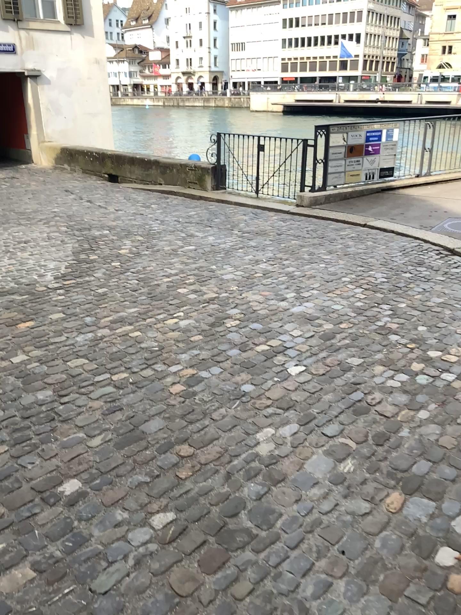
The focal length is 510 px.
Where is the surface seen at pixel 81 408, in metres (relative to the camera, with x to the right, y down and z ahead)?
(-0.75, 0.55, 2.60)

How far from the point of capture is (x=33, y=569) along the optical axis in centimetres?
171

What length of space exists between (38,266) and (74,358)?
2.03m

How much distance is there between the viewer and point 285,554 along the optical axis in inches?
70.1

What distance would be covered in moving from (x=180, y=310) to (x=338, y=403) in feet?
5.20

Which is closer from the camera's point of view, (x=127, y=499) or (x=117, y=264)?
(x=127, y=499)

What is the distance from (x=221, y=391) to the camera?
2.77 meters

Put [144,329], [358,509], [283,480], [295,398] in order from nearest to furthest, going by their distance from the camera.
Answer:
[358,509]
[283,480]
[295,398]
[144,329]

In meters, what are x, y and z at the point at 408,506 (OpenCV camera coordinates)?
(0.70, 0.80, 2.00)

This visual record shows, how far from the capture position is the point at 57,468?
7.15 feet

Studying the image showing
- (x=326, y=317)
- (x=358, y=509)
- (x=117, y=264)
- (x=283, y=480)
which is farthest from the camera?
(x=117, y=264)

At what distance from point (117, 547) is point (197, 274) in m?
3.09

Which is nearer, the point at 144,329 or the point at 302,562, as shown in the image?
the point at 302,562

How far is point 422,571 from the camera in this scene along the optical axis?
172cm

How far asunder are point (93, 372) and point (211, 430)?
0.88 meters

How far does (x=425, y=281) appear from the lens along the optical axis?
15.1 feet

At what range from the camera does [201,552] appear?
1780 mm

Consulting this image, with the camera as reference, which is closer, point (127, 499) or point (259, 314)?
point (127, 499)

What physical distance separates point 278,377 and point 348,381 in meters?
0.39

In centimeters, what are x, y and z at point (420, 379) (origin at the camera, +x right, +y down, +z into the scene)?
(109, 45, 292)

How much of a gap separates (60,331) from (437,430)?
242 cm

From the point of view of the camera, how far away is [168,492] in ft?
6.74

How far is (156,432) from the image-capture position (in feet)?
7.94
